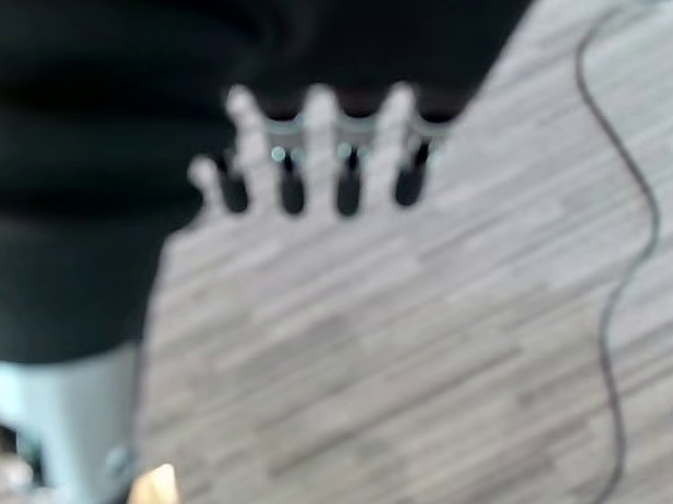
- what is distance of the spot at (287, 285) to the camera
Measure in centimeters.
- 66.8 centimeters
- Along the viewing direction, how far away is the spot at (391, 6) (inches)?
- 3.1 inches
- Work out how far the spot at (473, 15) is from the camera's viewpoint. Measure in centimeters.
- 8.1 centimeters
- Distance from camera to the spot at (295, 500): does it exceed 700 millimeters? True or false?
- false
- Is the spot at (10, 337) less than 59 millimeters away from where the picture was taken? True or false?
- false
